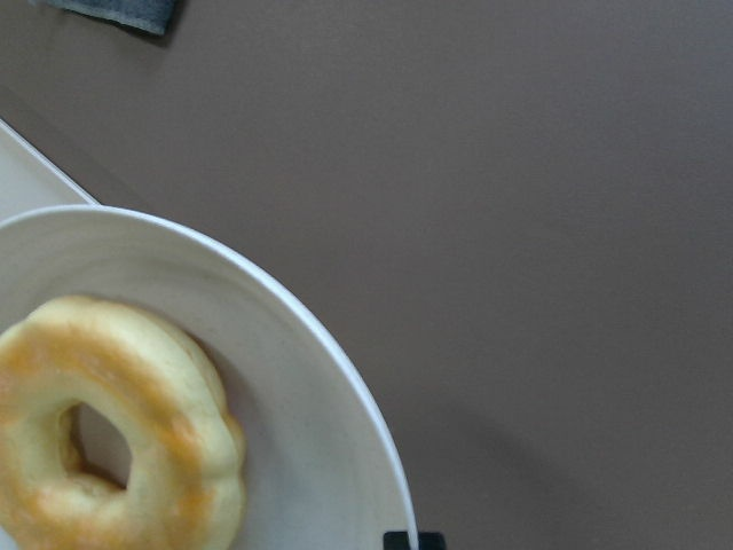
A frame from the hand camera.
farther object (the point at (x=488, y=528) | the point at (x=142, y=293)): The point at (x=488, y=528)
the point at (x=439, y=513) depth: 269 mm
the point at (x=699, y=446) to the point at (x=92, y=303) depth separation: 44 mm
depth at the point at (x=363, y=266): 283 mm
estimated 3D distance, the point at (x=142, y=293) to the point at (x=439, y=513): 183 mm
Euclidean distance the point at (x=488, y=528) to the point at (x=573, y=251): 141 mm
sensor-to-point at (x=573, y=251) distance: 245 mm
